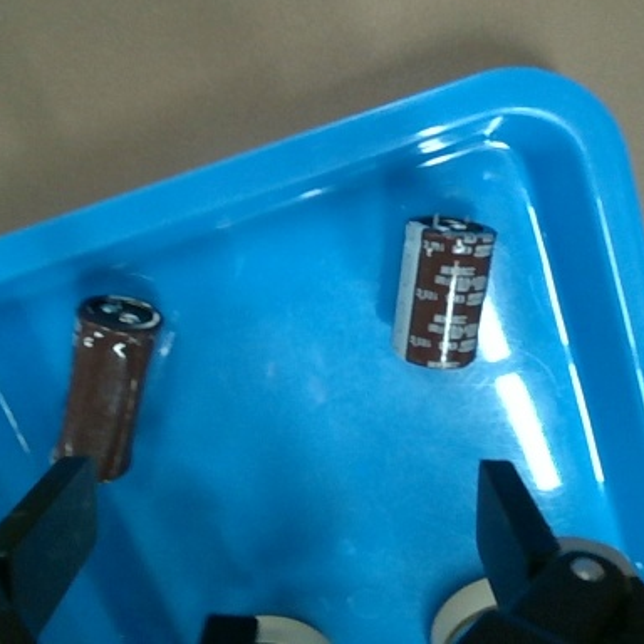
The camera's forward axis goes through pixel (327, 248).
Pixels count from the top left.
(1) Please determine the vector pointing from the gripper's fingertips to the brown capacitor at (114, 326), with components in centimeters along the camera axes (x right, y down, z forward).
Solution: (-6.1, -3.6, 5.4)
